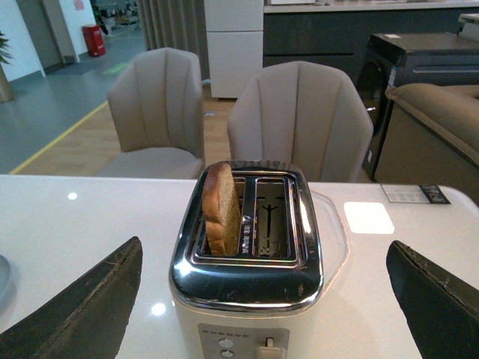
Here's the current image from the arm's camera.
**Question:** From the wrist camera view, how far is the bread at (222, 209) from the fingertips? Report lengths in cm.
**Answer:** 24cm

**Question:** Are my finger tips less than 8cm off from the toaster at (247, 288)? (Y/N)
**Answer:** N

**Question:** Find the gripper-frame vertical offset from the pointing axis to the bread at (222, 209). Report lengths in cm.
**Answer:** 12cm down

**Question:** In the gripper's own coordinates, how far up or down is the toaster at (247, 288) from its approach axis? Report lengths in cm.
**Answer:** 15cm down

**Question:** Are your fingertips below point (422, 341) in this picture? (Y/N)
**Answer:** N

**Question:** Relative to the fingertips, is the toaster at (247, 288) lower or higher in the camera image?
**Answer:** lower

